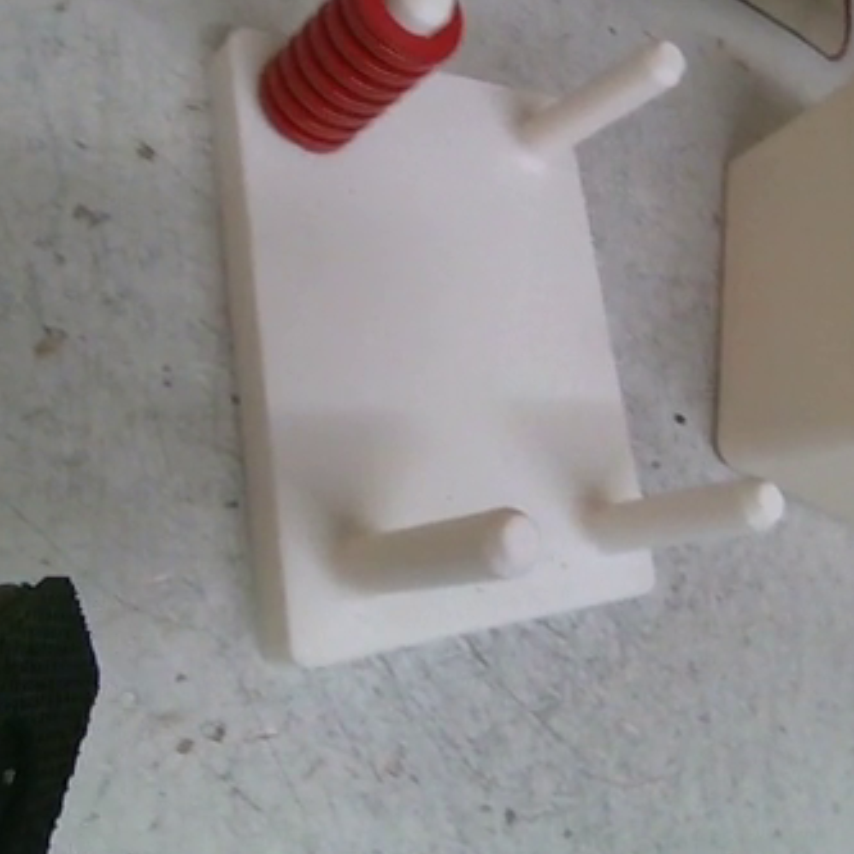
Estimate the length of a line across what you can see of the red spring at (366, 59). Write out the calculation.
True span: about 2.6 cm
Endpoints: (318, 11), (400, 93)
Span in the image = sqrt((400 - 318)^2 + (93 - 11)^2) = 116 px
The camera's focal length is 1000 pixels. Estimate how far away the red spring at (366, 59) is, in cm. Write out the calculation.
Depth = focal length * true span / span in the image = 1000 * 2.6 / 116 = 22.4 cm
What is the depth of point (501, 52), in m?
0.343
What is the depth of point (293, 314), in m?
0.244
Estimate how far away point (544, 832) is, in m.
0.263
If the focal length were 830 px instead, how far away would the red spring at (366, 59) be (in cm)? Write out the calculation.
Depth = focal length * true span / span in the image = 830 * 2.6 / 116 = 18.6 cm
